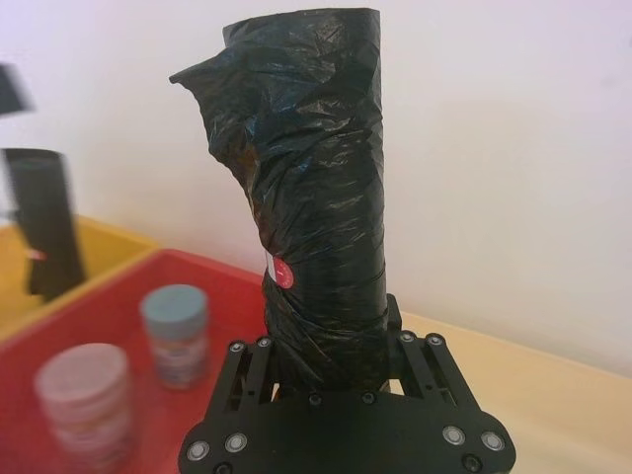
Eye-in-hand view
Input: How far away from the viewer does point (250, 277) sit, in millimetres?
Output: 381 millimetres.
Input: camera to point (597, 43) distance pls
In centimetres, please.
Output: 22.9 centimetres.
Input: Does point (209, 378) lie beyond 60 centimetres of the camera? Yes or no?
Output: No.
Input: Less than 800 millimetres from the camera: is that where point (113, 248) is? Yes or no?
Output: Yes.
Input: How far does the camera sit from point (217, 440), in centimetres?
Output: 9.9 centimetres.
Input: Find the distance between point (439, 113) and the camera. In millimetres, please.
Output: 287 millimetres.
